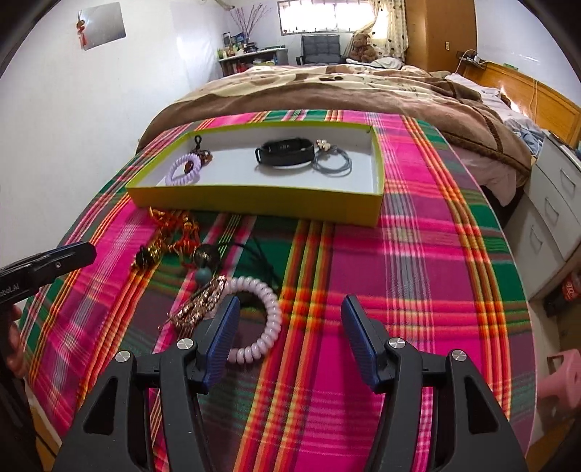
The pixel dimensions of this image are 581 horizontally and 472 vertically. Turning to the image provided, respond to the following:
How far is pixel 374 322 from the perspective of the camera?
3.59 inches

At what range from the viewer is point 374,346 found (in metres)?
0.075

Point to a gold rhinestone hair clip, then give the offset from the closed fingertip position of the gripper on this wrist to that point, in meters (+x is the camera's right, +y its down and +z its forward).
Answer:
[198,307], offset (-0.059, 0.004, 0.002)

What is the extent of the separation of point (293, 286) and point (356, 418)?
93mm

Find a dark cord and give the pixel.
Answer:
(261, 256)

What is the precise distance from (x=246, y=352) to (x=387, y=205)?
165 millimetres

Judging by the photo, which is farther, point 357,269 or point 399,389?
point 357,269

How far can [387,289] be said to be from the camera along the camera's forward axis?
0.136 metres

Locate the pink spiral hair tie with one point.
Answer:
(260, 320)

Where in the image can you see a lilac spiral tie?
[183, 169]

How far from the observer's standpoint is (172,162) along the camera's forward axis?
285 mm

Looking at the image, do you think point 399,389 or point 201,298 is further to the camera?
point 201,298

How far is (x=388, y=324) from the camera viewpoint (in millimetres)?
120

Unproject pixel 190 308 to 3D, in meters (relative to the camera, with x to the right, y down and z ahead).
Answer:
(-0.066, 0.043, 0.135)

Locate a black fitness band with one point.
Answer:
(285, 151)

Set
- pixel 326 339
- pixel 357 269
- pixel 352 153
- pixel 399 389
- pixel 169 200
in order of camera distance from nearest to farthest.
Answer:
pixel 399 389, pixel 326 339, pixel 357 269, pixel 169 200, pixel 352 153

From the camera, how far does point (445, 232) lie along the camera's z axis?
0.158 metres

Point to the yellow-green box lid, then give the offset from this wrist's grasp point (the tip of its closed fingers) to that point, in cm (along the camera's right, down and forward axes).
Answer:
[254,203], offset (-2.9, -6.9, 5.3)

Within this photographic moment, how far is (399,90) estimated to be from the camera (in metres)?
0.721

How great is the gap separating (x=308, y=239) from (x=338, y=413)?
12.3cm

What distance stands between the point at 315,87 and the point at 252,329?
35.73 inches

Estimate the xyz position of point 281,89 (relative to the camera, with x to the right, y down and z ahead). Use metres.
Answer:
(-0.027, -0.589, 0.710)

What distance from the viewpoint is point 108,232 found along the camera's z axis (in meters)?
0.214
